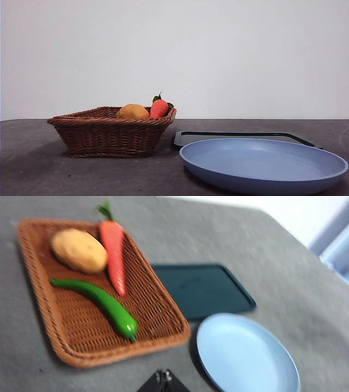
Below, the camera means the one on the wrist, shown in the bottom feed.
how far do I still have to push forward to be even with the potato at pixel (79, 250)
Estimated 32.8cm.
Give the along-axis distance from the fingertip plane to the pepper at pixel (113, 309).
27.2cm in the pointing direction.
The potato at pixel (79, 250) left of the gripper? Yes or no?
Yes
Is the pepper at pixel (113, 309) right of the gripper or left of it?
Left!
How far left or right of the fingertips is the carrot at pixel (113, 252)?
Roughly 8.8cm left for the carrot at pixel (113, 252).
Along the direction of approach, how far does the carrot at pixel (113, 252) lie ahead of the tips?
Around 36.9cm forward.
